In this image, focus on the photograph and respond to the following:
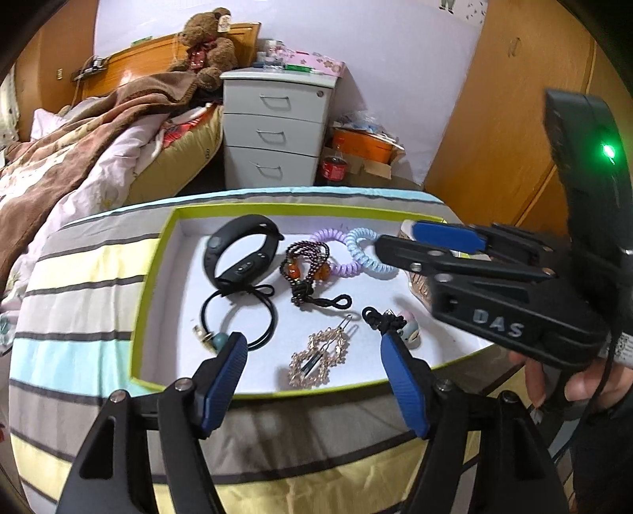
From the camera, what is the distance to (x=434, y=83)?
0.835 meters

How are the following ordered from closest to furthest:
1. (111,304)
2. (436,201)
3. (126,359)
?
(126,359) < (111,304) < (436,201)

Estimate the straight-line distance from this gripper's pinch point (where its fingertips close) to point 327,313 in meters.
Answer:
0.051

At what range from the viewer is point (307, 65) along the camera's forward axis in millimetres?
770

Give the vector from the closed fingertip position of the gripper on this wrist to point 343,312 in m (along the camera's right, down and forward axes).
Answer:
(0.024, -0.004, 0.052)

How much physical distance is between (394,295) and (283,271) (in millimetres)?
97

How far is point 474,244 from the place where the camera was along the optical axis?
0.140 metres

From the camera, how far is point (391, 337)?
0.107m

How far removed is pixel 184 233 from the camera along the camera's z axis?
199 millimetres

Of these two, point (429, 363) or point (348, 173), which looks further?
point (348, 173)

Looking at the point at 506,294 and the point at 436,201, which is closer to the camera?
the point at 506,294

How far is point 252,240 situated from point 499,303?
19.3cm

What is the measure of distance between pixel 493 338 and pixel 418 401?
3.8 centimetres

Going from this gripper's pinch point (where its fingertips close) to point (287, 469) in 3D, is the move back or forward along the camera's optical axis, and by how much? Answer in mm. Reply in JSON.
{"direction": "back", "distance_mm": 22}

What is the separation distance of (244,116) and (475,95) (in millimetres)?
987

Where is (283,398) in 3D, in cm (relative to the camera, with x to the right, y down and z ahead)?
(-1.8, 7.9, 13.8)

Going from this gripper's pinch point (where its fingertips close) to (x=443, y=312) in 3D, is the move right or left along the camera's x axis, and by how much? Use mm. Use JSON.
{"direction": "right", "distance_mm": 53}

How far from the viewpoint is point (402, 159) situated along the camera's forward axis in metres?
1.217

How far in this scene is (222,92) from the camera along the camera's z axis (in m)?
0.704

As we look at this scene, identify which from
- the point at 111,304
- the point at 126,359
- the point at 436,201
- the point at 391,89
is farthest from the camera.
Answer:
the point at 391,89

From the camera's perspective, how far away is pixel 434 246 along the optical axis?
0.120 m

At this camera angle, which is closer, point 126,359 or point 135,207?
point 126,359

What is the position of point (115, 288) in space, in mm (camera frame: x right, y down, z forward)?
(-168, 14, 157)

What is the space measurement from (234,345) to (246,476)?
8.8cm

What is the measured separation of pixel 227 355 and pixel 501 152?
0.916 meters

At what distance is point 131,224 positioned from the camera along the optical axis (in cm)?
20.3

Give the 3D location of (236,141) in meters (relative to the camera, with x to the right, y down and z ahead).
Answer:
(-0.294, -0.506, 0.810)
